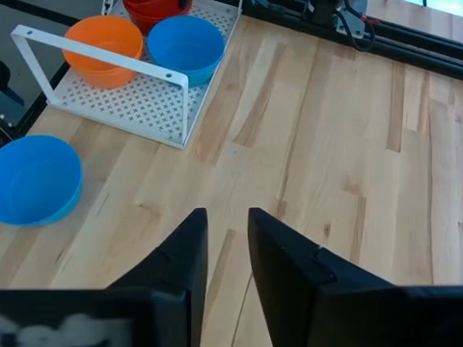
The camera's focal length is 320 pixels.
Question: Does the blue bowl near x=29, y=184 lie left or right of the jaws?
Answer: Left

Question: Along the direction of approach, how far does the blue bowl near x=29, y=184 lie ahead of the tips?
Answer: 28.7 centimeters

